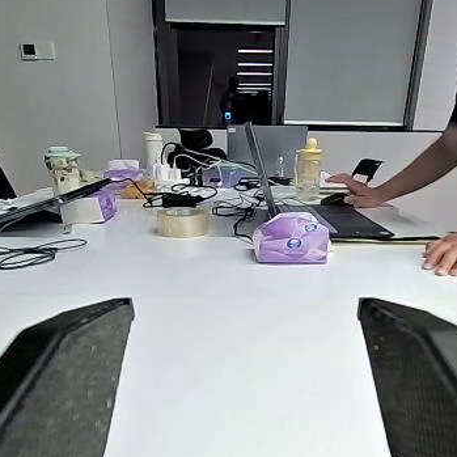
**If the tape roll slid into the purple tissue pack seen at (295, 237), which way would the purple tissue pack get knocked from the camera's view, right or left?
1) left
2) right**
2) right

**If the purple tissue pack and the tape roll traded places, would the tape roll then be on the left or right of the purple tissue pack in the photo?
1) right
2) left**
1) right

